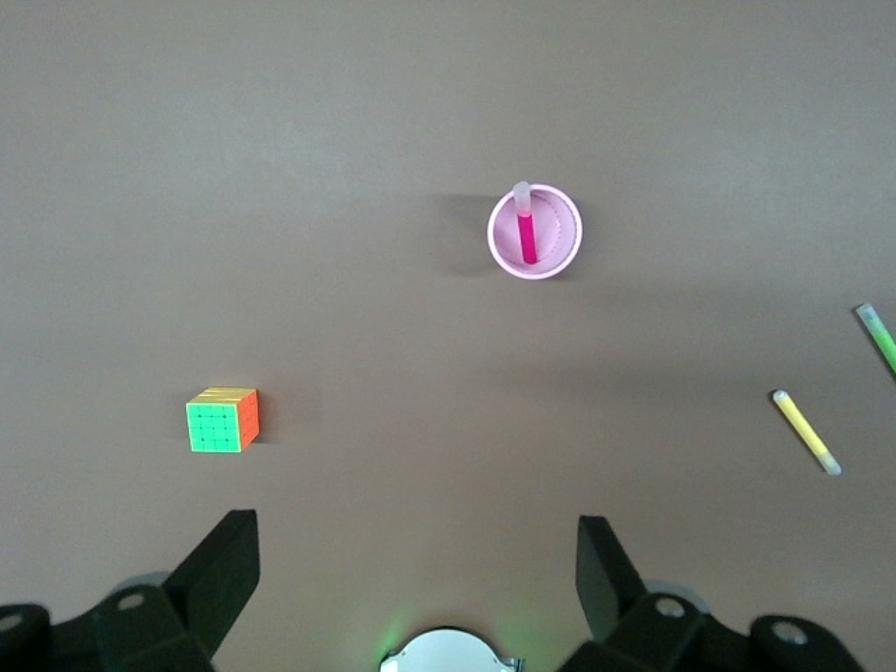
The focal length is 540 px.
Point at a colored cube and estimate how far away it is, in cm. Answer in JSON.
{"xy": [221, 416], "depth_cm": 61.4}
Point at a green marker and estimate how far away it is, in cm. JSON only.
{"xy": [865, 311], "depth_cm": 61.3}
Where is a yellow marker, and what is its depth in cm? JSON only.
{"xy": [779, 395], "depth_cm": 63.9}
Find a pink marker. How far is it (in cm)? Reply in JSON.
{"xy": [521, 189], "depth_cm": 49.9}
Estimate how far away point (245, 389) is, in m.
0.664
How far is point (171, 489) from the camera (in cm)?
70.4
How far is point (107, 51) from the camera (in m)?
0.583
